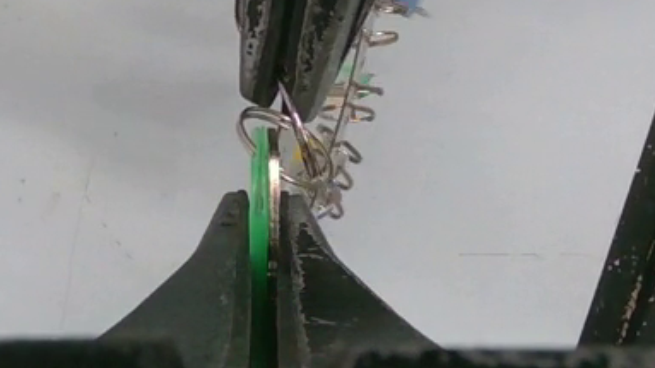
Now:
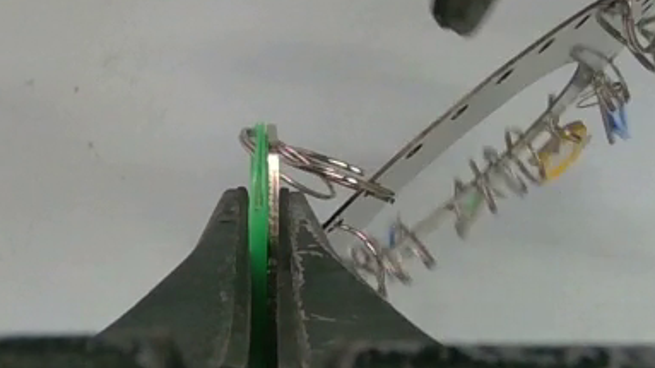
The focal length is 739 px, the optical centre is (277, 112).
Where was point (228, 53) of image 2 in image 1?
out of view
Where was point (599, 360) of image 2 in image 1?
on the gripper
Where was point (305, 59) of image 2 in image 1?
out of view
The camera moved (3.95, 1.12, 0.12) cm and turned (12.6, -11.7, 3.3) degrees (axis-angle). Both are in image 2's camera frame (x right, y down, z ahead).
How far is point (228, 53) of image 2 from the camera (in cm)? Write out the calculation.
Same point in image 1: out of view, so can't triangulate
Depth by eye ≈ 49.4 cm
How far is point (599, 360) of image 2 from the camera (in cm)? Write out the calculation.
Same point in image 1: it moves with the camera, so can't triangulate
Depth by eye ≈ 3.4 cm
